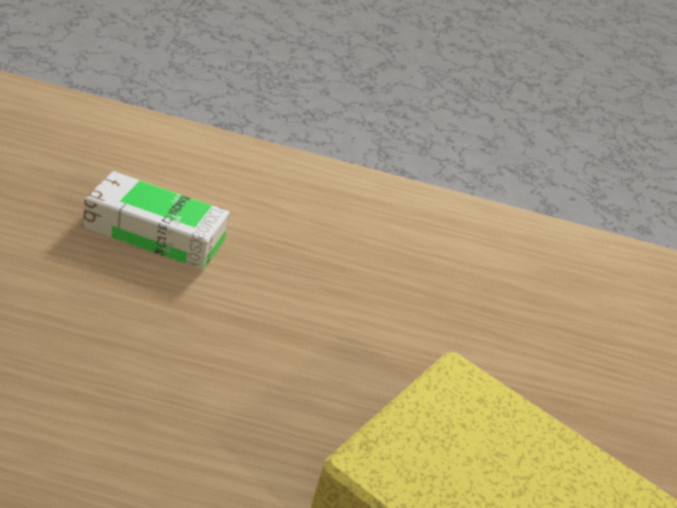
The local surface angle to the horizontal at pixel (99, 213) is 90 degrees.
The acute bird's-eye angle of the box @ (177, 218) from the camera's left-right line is 16 degrees.
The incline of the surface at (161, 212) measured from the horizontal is 0 degrees.
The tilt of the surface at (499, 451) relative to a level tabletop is 0 degrees.
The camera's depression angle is 37 degrees.
